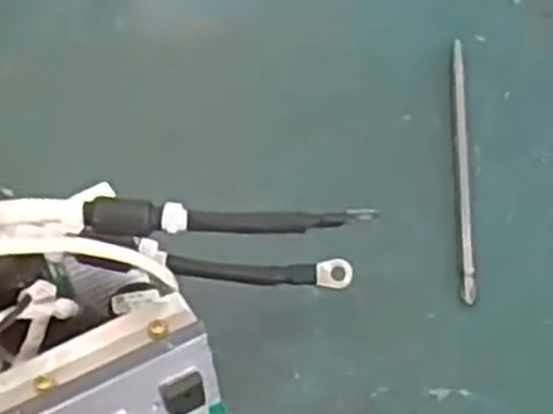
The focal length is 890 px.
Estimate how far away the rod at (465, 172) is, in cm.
46.1
